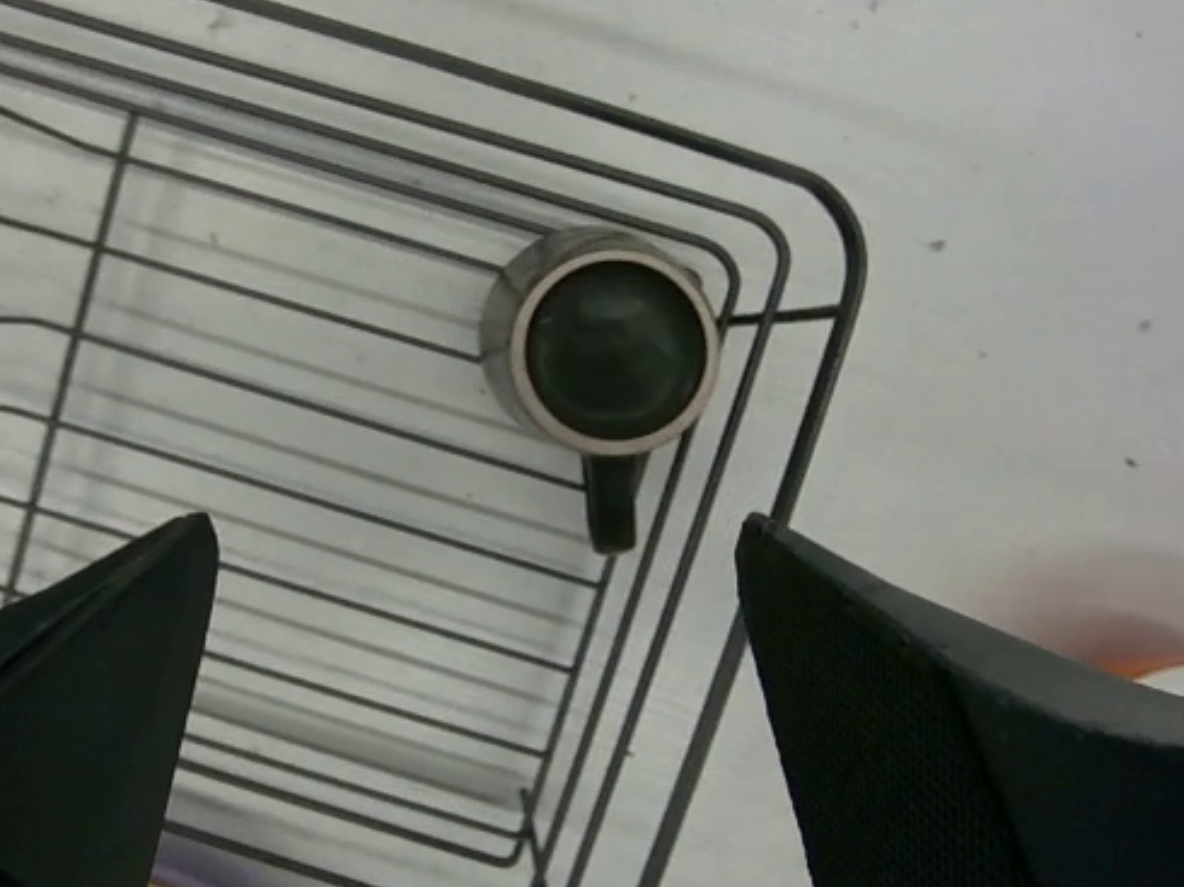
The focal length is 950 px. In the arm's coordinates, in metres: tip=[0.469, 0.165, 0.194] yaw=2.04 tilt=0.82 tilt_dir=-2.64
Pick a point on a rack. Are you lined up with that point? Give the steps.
Rack: pixel (51, 274)
Going straight down, the gripper lands at: (490, 412)
Offset right in the image ≈ -0.154 m
Offset up in the image ≈ 0.048 m
Image right, in the arm's axes = (cos(yaw), sin(yaw)) = (cos(2.04), sin(2.04)) = (-0.452, 0.892)
Image up, in the arm's axes = (-sin(yaw), cos(yaw)) = (-0.892, -0.452)
Move = offset right × image right + offset up × image up = -0.154 × (-0.452, 0.892) + 0.048 × (-0.892, -0.452) = (0.027, -0.159) m
Goal = tip + move = (0.469, 0.165) + (0.027, -0.159) = (0.496, 0.006) m
Distance to move = √(0.027² + (-0.159)²) = 0.161 m
Lined up (within 0.02 m)? 0.161 ≥ 0.02, so no
